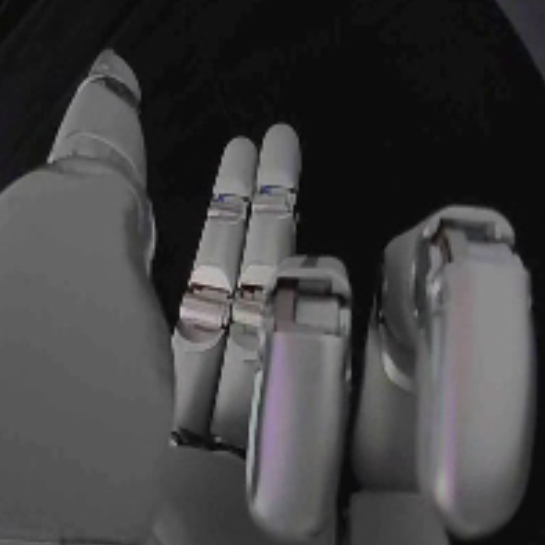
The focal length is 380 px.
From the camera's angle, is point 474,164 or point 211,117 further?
point 211,117

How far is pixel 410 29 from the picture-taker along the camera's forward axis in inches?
19.98

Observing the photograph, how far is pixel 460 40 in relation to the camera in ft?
1.582

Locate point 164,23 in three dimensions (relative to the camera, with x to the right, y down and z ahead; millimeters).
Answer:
(-194, -399, 668)

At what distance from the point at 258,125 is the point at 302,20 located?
0.157 m

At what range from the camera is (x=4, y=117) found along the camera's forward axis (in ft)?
2.890

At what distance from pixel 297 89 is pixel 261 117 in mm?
67

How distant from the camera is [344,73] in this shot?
54.3 cm

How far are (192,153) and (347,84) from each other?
27.4cm

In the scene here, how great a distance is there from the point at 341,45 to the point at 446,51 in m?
0.156

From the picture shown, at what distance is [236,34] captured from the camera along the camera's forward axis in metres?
0.610

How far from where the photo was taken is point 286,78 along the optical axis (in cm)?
57.5

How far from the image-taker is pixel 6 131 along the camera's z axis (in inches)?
34.07

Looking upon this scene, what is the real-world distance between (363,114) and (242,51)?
22.8 cm

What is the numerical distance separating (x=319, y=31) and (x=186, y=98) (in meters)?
0.252

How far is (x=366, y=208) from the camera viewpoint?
0.528 meters

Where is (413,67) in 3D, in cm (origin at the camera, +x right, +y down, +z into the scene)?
(21.3, -21.9, 50.7)

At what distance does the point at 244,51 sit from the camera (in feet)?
1.980

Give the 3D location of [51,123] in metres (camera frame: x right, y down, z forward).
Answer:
(-0.535, -0.300, 0.791)
